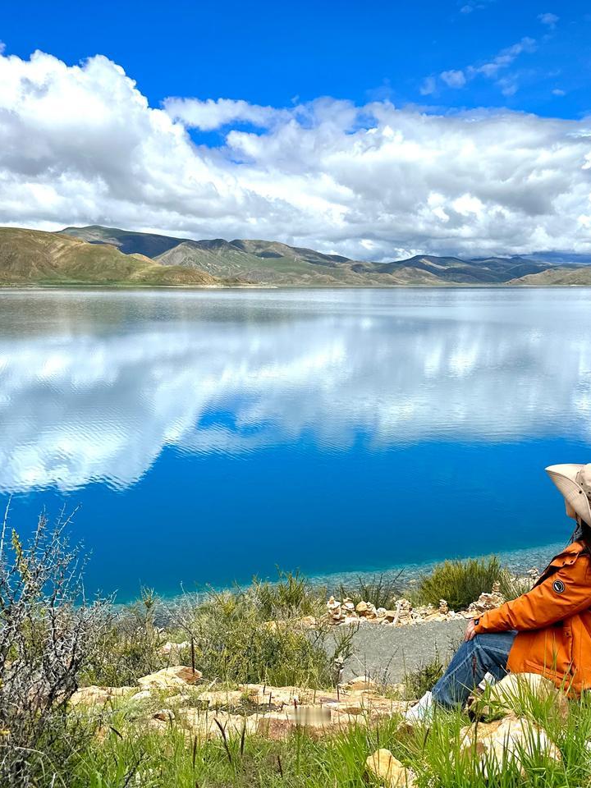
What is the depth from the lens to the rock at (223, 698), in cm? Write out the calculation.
Opposite edges: (197, 700), (242, 698)
Actual size across the line of sight ≈ 29.4 cm
Size in pixels = √((242 - 197)² + (700 - 698)²) = 45 px
Focal length ≈ 620 px
Distance = focal length × actual size / size in pixels = 620 × 29.4 / 45 = 405.1 cm
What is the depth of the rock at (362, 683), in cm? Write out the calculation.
Opposite edges: (341, 684), (379, 686)
Actual size across the line of sight ≈ 29.6 cm
Size in pixels = √((379 - 341)² + (686 - 684)²) = 38 px
Distance = focal length × actual size / size in pixels = 620 × 29.6 / 38 = 482.9 cm
